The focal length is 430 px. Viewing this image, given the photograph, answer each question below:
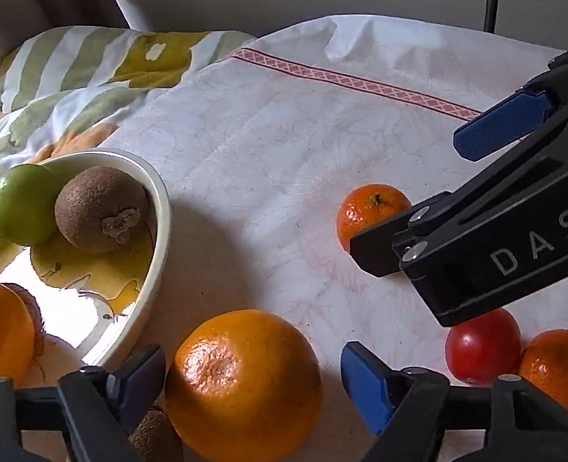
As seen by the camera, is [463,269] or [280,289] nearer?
[463,269]

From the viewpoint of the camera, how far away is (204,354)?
0.434ft

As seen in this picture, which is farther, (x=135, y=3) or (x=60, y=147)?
(x=135, y=3)

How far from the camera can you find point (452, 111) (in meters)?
0.28

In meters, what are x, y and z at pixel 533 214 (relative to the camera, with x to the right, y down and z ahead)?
(0.048, -0.004, 0.073)

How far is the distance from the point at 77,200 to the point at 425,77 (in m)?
0.26

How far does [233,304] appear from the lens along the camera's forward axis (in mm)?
206

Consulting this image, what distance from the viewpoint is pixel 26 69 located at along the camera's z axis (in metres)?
0.89

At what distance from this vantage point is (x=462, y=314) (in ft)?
0.29

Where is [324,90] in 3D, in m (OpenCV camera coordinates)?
(0.032, -0.108, 0.319)

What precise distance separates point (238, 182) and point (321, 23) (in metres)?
0.20

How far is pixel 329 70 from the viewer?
0.34 m

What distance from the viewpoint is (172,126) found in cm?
32.4

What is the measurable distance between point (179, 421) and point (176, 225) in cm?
14.4

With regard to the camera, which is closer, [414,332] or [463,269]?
[463,269]

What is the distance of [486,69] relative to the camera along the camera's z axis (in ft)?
0.86

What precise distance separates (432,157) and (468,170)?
2.4 centimetres
